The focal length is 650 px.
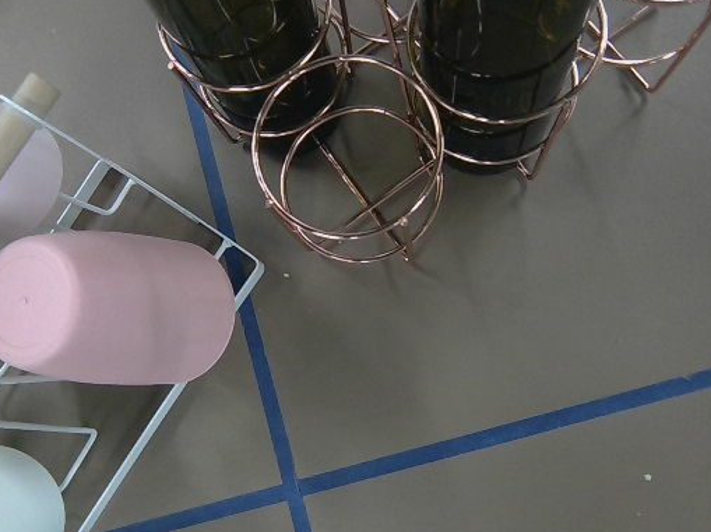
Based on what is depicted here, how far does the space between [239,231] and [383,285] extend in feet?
0.322

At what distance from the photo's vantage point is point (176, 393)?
1.292 ft

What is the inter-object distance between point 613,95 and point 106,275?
31.1cm

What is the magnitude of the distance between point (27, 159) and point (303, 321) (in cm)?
17.7

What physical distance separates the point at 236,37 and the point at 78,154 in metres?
0.198

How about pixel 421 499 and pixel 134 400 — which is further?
pixel 134 400

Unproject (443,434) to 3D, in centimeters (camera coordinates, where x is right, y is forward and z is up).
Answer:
(5.1, 37.8, -9.9)

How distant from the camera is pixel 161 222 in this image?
41.8 cm

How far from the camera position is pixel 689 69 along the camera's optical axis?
399 mm

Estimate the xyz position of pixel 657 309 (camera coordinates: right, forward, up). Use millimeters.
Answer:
(172, 378, -25)

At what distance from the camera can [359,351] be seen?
39.1 cm

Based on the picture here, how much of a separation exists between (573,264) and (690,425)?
109 millimetres

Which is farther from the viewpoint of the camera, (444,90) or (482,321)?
(482,321)

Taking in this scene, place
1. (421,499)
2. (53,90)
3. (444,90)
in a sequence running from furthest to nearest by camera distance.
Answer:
(421,499)
(444,90)
(53,90)

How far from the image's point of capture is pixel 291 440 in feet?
1.268

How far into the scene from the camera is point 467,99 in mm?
304

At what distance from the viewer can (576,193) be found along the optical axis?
0.394 metres

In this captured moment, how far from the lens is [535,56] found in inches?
10.56

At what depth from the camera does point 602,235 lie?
38.8 centimetres

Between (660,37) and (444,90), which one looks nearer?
(444,90)

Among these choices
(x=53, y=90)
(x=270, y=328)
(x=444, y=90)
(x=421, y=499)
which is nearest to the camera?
(x=53, y=90)

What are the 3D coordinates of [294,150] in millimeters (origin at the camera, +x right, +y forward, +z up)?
(-34, 356, 63)

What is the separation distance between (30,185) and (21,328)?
0.108 m
